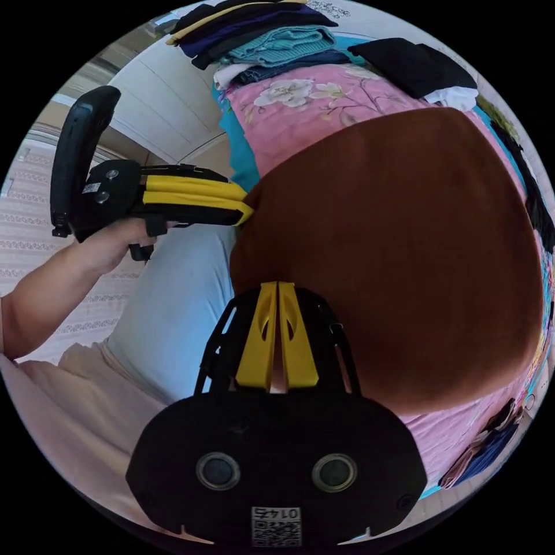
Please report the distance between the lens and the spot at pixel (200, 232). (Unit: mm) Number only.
277
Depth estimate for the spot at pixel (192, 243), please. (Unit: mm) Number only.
272
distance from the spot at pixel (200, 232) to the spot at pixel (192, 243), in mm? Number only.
27
